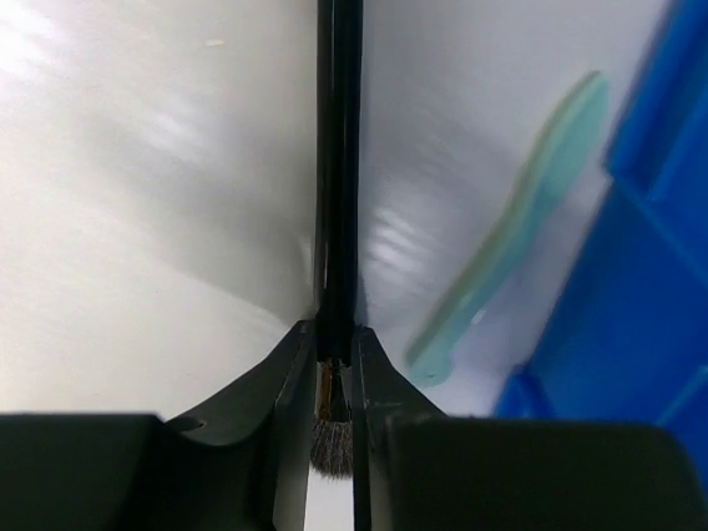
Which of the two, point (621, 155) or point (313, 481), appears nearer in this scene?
point (621, 155)

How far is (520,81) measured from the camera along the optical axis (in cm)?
10.9

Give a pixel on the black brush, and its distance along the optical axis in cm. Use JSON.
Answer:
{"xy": [338, 165], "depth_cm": 11.2}

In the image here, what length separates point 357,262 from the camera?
0.431 feet

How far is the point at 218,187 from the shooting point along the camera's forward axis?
117 mm

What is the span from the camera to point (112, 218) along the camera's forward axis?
11.9 cm

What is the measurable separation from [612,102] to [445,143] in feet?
0.129

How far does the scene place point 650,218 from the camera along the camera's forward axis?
0.346 ft

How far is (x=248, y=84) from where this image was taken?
0.337 feet

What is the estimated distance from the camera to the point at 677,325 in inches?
3.77

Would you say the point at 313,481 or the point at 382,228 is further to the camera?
the point at 313,481

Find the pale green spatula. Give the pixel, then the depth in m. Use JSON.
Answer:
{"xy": [514, 226], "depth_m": 0.133}

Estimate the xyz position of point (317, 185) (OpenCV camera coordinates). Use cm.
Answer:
(-0.9, -1.9, 11.8)

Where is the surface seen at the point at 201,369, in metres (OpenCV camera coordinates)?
(-0.049, 0.033, 0.156)

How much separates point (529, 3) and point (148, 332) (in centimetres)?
12.8

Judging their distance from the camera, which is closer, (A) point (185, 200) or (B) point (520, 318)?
(A) point (185, 200)

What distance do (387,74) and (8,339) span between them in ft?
0.422

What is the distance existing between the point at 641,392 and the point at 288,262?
3.52 inches

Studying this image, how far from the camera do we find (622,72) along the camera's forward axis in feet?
0.359
